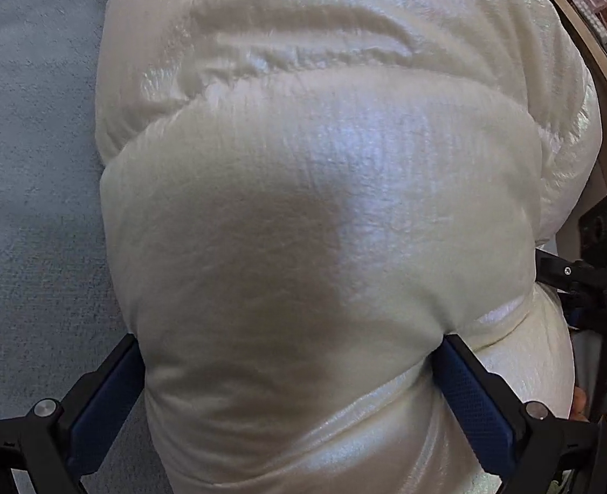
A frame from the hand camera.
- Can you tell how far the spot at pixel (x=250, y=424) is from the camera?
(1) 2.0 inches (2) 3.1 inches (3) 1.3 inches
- (2) 3.1 inches
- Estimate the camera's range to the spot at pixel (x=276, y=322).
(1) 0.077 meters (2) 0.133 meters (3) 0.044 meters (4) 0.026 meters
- (1) 0.077 meters
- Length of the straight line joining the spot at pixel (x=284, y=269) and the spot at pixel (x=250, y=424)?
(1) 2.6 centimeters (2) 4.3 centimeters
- (2) 4.3 centimeters
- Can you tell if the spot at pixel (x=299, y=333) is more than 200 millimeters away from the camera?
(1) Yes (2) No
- (2) No
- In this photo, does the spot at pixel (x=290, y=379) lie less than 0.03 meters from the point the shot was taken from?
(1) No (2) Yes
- (1) No
